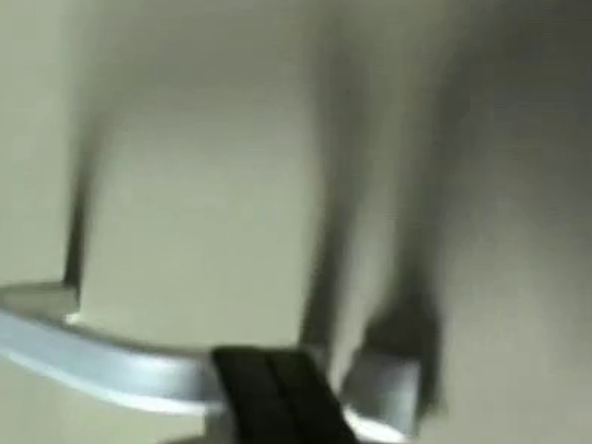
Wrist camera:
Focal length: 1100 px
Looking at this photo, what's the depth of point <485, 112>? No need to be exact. It's roughly 0.17 m from the lens.
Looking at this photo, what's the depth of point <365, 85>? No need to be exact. It's roughly 0.19 m from the lens.
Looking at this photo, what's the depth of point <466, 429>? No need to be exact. It's roughly 0.17 m from the lens.
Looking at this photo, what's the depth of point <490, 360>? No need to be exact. It's roughly 0.17 m from the lens.
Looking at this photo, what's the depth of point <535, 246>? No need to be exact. It's roughly 0.16 m from the lens.
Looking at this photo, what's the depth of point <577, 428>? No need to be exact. It's roughly 0.16 m from the lens.
